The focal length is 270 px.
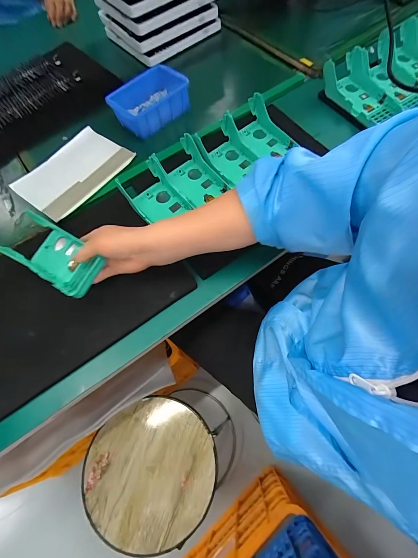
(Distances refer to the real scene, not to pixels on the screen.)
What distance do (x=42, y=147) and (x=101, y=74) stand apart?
0.766 feet

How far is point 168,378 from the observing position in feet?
2.068

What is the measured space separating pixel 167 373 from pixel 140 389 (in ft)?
0.221

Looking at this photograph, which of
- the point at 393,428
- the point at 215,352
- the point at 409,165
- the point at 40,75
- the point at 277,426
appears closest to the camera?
the point at 393,428

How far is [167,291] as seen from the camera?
1.401 feet

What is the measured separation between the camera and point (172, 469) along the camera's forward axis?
566 mm

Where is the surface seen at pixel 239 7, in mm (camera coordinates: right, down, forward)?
(87, -724, 742)

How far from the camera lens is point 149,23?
61.2 centimetres

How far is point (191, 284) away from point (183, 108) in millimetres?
394

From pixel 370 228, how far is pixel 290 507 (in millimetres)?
622

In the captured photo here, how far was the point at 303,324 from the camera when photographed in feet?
1.273

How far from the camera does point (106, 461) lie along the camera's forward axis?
57.7cm

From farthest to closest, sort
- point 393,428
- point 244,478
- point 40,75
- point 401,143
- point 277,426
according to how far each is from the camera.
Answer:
point 244,478 → point 40,75 → point 277,426 → point 401,143 → point 393,428

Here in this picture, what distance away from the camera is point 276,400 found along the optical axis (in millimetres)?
380

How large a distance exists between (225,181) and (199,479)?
23.78 inches

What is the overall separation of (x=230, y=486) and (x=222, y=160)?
1.039m

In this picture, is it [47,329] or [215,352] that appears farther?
[215,352]

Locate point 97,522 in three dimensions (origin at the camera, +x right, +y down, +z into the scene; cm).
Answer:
(-22.3, 49.4, 53.3)

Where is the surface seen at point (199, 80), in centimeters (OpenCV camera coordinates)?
(-1.9, -50.6, 71.2)

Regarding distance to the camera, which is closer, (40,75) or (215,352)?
(215,352)

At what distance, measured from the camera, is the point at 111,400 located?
0.631 m

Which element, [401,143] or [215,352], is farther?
[215,352]

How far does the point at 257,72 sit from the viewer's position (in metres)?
0.672
